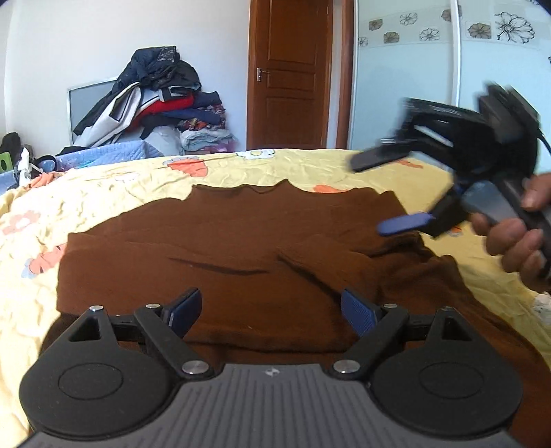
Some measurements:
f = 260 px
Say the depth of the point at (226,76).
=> 2.062 m
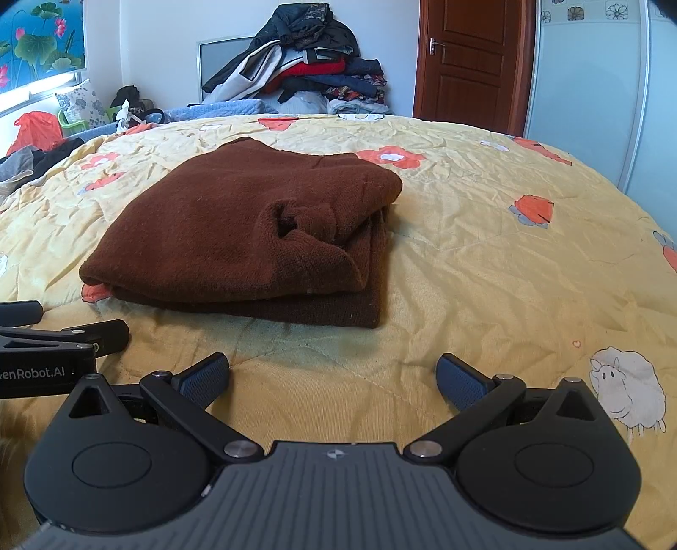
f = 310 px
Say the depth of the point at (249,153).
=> 0.311 m
